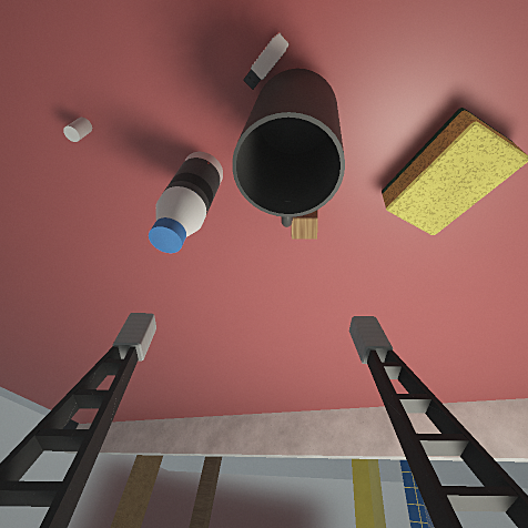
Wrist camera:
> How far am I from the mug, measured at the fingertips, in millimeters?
248
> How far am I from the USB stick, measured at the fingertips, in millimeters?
245
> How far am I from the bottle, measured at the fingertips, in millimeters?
187
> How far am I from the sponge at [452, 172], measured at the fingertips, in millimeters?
262
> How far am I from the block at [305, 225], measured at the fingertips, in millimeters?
249
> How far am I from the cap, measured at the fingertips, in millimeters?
315
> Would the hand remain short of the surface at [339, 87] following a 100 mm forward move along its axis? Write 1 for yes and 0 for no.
1
